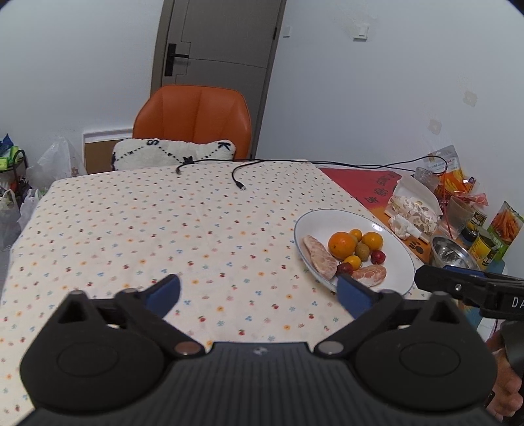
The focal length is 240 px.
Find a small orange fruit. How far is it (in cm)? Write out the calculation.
Location: (341, 244)
Edges: (330, 237), (353, 253)
Size in the image = √((353 − 330)² + (253 − 237)²) = 28 px
Actual size ≈ 4.3 cm
Depth = focal length × actual size ÷ size in the image = 240 × 4.3 ÷ 28 = 36.9 cm
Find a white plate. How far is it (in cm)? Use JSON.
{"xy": [321, 223], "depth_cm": 40.6}
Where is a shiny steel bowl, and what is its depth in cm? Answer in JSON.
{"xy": [446, 252], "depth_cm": 40.2}
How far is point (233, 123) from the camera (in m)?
0.884
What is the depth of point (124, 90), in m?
1.270
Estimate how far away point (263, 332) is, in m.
0.248
